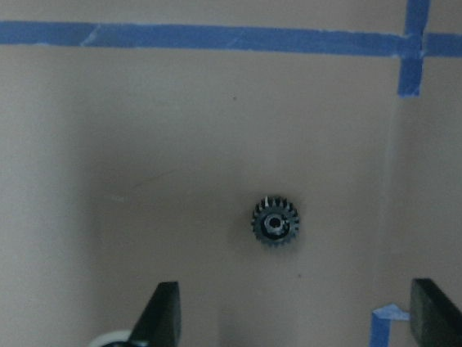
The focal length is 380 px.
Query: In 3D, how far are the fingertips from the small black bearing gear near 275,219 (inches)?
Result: 1.2
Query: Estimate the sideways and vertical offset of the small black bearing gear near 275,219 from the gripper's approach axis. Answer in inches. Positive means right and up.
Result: [-0.3, 1.0]
